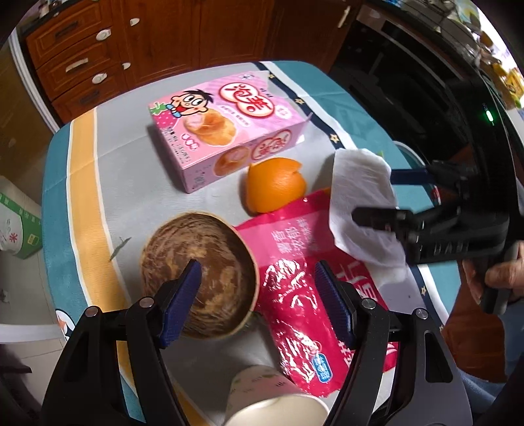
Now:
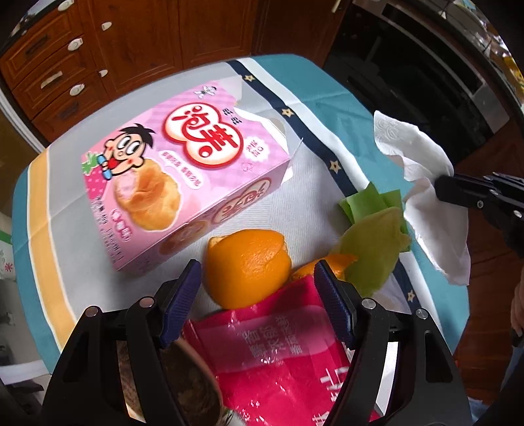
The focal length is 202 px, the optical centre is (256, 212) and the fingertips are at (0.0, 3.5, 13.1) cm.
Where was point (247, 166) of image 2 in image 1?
[277, 120]
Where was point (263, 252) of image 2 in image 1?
[288, 170]
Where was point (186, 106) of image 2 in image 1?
[234, 84]
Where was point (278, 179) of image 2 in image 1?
[295, 137]
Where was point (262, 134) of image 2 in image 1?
[286, 105]
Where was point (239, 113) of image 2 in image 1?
[270, 92]
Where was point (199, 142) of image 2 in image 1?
[246, 103]
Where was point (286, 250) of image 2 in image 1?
[301, 174]
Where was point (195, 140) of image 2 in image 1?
[243, 102]
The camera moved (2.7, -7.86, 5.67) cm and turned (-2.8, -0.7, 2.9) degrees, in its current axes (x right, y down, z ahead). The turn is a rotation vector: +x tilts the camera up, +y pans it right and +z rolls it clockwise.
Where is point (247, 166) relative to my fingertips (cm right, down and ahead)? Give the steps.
In image 1: (277, 120)
Lens distortion: too large to triangulate
Depth by eye ≈ 13.9 cm
Right of the camera = (x - centre x) * depth / focal length = (247 - 256) * 13.9 / 202 = -0.6 cm
Down from the camera = (y - centre y) * depth / focal length = (166 - 212) * 13.9 / 202 = -3.2 cm
From the fingertips = (right, down, depth) - fingertips = (-0.6, -3.2, 13.9) - (0.0, 3.5, 13.1) = (-0.6, -6.7, 0.8) cm
Between the fingers? no
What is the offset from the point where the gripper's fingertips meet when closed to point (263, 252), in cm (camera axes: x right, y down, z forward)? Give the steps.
In image 1: (288, 170)
Lens distortion: small
Without the rotation = (288, 170) rotated by (2.8, 0.7, -2.9) degrees = (288, 158)
Shift in y = 158 - 252 = -94 px
Pixels from centre = 158 - 212 = -54 px
Depth = (focal length * move down - pixels from centre * move ahead) / shift = (202 * (-7.86) - (-54) * 5.67) / (-94) = (-1587.72 - (-306.18)) / (-94) = -1281.54 / (-94) = 13.6 cm
Right of the camera = (x - centre x) * depth / focal length = (263 - 256) * 13.6 / 202 = 0.5 cm
Down from the camera = (y - centre y) * depth / focal length = (252 - 212) * 13.6 / 202 = 2.7 cm
From the fingertips = (right, down, depth) - fingertips = (0.5, 2.7, 13.6) - (0.0, 3.5, 13.1) = (0.5, -0.8, 0.5) cm
Between the fingers? maybe
